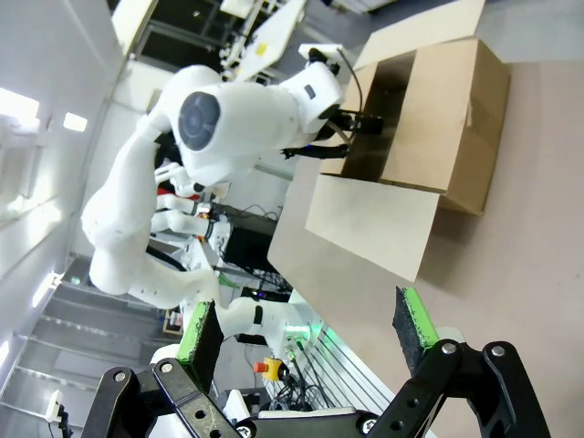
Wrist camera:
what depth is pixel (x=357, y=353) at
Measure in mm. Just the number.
616
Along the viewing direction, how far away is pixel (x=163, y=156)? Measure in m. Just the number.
0.509
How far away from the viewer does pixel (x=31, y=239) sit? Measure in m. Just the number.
2.987
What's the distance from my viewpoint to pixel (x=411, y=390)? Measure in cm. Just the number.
8.4
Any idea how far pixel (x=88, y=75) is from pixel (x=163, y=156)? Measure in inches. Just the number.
158.6
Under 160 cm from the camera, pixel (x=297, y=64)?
Nope.
